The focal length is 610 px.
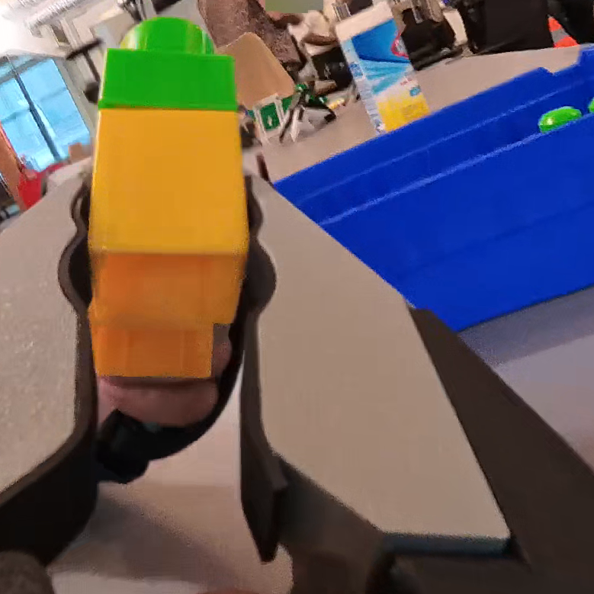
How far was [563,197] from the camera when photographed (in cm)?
38.1

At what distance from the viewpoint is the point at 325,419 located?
80 mm

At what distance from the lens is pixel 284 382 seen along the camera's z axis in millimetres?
83

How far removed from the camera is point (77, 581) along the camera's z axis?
0.33m

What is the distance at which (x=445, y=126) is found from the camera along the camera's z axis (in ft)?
1.85

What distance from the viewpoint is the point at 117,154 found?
119mm
